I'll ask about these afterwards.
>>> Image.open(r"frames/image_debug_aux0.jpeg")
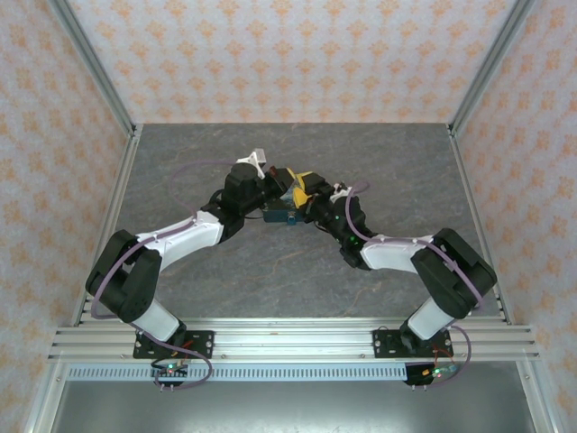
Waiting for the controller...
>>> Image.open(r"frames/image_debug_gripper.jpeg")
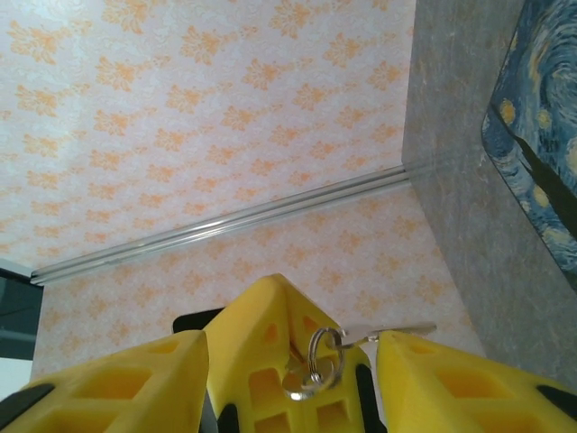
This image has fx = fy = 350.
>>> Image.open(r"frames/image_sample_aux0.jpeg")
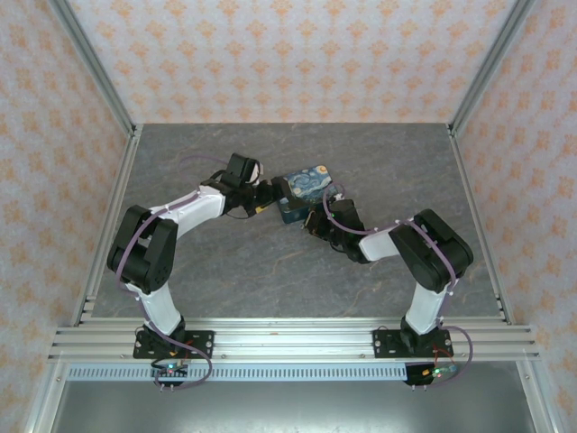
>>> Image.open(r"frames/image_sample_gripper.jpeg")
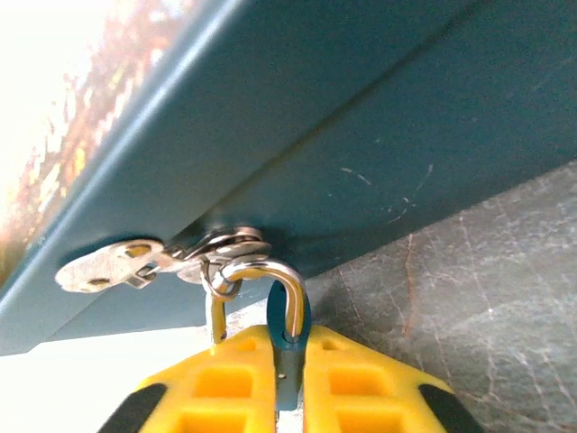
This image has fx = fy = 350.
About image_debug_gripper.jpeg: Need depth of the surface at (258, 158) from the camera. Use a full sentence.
The surface at (258, 158) lies at roughly 68.9cm from the camera.

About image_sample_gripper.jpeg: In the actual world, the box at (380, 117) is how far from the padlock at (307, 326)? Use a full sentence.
The straight-line distance between the box at (380, 117) and the padlock at (307, 326) is 5.6cm.

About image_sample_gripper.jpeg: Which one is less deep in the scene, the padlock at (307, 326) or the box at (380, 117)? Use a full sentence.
Of the two, the padlock at (307, 326) and the box at (380, 117), the one nearest the camera is the box.

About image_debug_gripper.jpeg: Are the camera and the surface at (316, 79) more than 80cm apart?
no

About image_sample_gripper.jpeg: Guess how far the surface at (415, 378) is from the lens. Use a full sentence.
The surface at (415, 378) appears at a camera distance of 6.6cm.

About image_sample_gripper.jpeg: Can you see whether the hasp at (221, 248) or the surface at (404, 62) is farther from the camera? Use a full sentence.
Of the pair the hasp at (221, 248) and the surface at (404, 62), the one farther out is the hasp at (221, 248).

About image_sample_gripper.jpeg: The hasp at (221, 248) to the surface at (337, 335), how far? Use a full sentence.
The estimated distance from the surface at (337, 335) to the hasp at (221, 248) is 3.6cm.

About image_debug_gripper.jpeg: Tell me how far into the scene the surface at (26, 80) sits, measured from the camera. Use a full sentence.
The surface at (26, 80) is at a depth of 46.0cm.

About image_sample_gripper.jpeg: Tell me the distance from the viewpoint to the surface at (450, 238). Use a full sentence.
The distance between the camera and the surface at (450, 238) comes out to 8.2cm.

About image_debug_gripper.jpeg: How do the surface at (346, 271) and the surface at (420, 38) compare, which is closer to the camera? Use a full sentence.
The surface at (346, 271) and the surface at (420, 38) differ in depth, and the closer of them is the surface at (420, 38).

